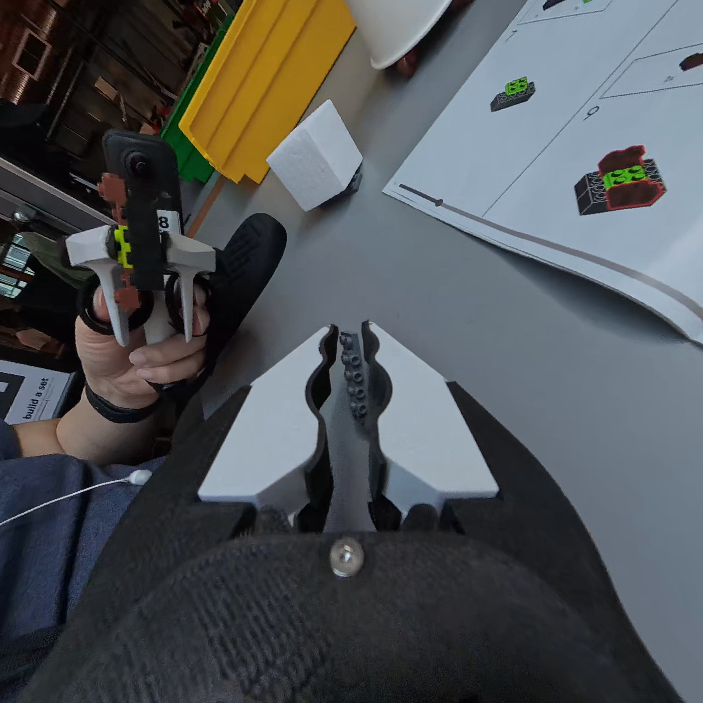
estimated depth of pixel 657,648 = 7 cm.
